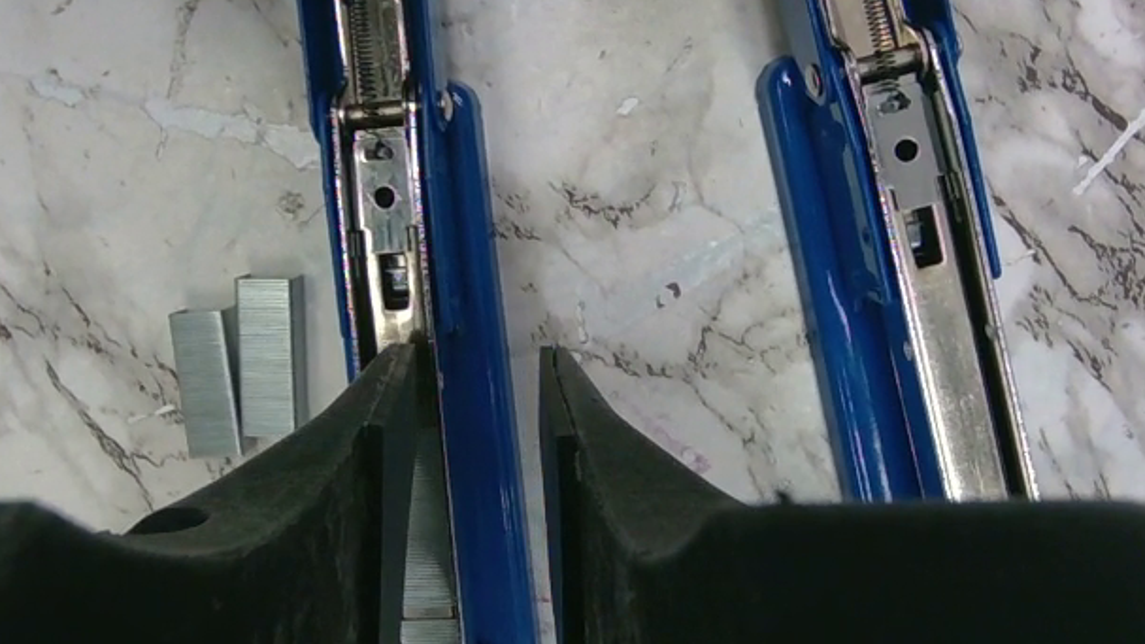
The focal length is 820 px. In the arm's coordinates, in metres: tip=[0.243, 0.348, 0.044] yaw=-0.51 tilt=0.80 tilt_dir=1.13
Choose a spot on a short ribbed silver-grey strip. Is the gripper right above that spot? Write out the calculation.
Short ribbed silver-grey strip: pixel (199, 329)
Going straight down, the gripper lands at: (494, 344)
Error right in the image ≈ -0.065 m
Error up in the image ≈ 0.002 m
Image right, in the arm's axes = (cos(yaw), sin(yaw)) = (cos(-0.51), sin(-0.51)) = (0.873, -0.488)
Image up, in the arm's axes = (-sin(yaw), cos(yaw)) = (0.488, 0.873)
Move = error right * image right + error up * image up = -0.065 * (0.873, -0.488) + 0.002 * (0.488, 0.873) = (-0.056, 0.033) m
Target = tip + move = (0.243, 0.348) + (-0.056, 0.033) = (0.187, 0.381) m
Length of the move = sqrt((-0.056)^2 + 0.033^2) = 0.065 m
Lined up (within 0.02 m)? 0.065 >= 0.02, so no
